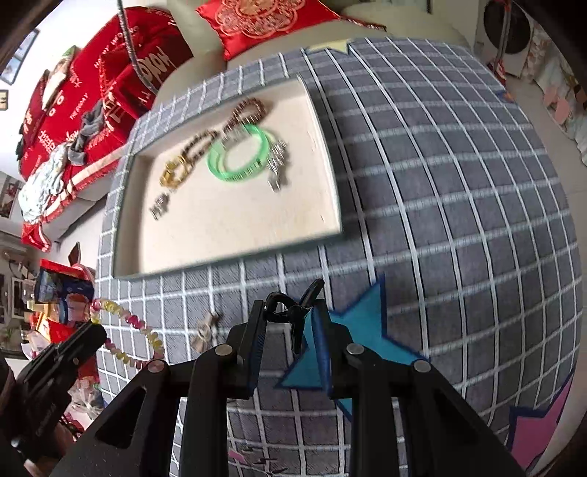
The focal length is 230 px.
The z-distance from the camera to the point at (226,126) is 0.260 meters.
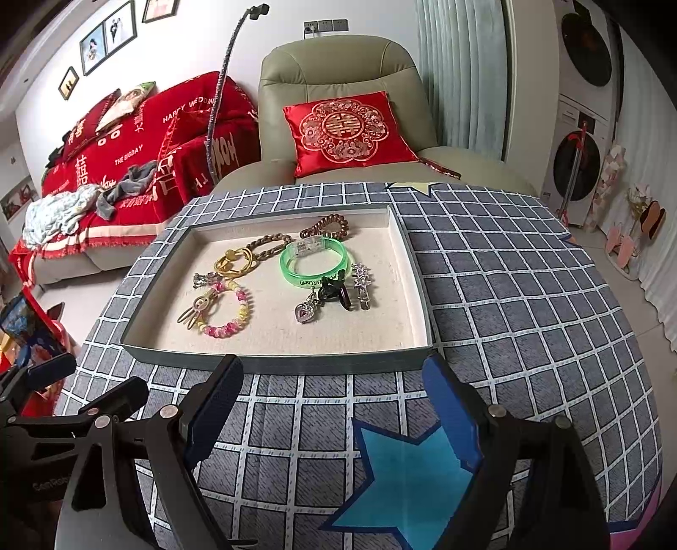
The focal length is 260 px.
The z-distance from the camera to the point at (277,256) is 0.315 meters.
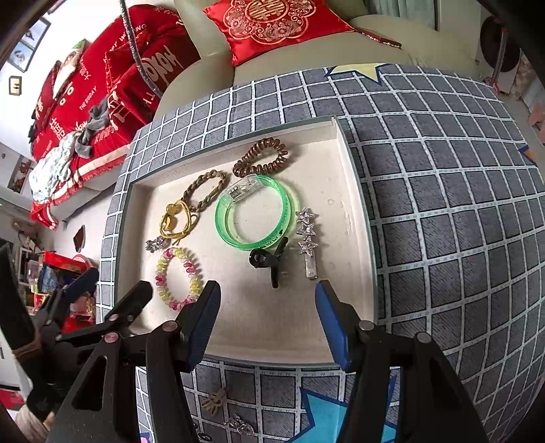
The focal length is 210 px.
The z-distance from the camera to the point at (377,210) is 0.172 meters.
